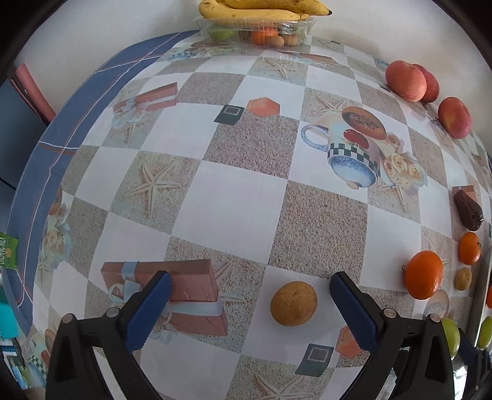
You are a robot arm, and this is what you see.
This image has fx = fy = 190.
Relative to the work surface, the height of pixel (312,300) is 0.020 metres.
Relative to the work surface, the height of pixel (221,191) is 0.000 metres.
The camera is 0.116 metres above the work surface.
